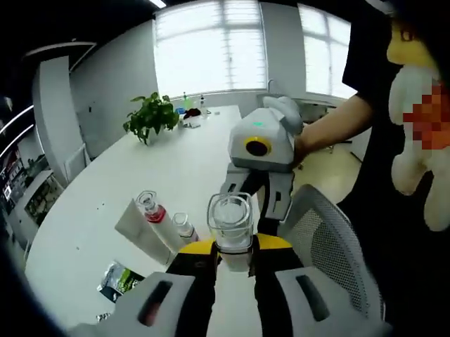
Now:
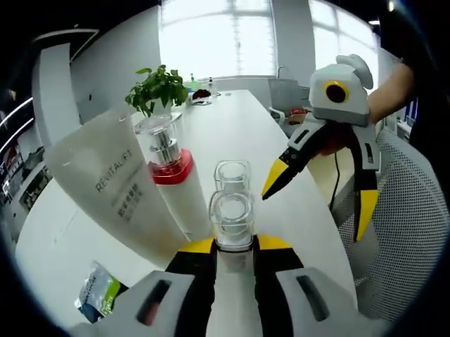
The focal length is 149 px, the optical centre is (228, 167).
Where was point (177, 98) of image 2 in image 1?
[169, 124]
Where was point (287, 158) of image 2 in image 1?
hidden
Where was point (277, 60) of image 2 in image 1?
[267, 73]
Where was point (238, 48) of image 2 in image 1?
[229, 62]
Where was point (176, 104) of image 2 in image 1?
[168, 128]
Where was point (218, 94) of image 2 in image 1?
[208, 112]
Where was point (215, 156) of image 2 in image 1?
[192, 188]
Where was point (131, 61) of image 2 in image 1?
[128, 75]
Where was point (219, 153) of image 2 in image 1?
[195, 185]
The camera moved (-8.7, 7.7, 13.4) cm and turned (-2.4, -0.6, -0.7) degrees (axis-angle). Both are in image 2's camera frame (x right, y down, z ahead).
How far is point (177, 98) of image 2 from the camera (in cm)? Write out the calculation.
Same point in image 1: (169, 124)
Lens distortion: too large to triangulate
Estimated depth ≈ 79.9 cm
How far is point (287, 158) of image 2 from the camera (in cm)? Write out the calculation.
Same point in image 1: hidden, so can't triangulate
Estimated depth ≈ 16.6 cm
